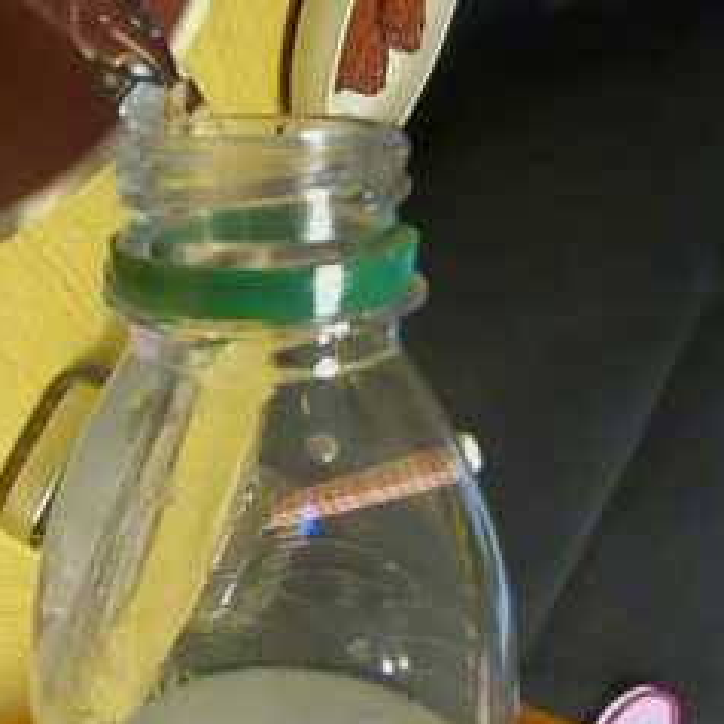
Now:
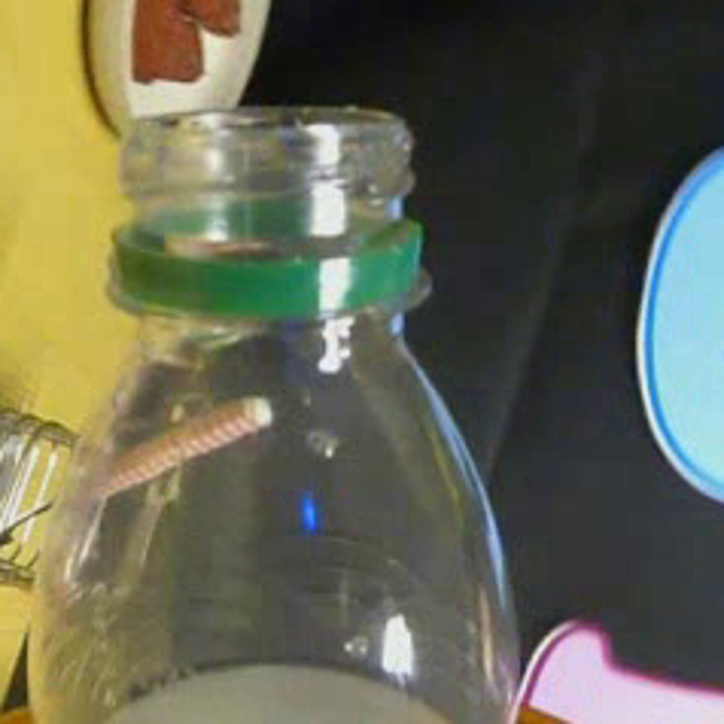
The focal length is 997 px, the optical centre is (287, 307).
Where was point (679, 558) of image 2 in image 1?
out of view
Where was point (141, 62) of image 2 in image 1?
[342, 70]
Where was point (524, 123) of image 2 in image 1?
[679, 182]
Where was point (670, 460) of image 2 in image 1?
out of view
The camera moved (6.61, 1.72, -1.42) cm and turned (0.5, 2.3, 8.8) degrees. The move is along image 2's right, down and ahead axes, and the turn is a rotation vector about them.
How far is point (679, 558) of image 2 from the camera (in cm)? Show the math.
Same point in image 1: out of view, so can't triangulate
Estimated depth ≈ 58.4 cm
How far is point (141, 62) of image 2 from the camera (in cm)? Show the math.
Same point in image 1: (342, 70)
Lens distortion: too large to triangulate
Estimated depth ≈ 57.1 cm
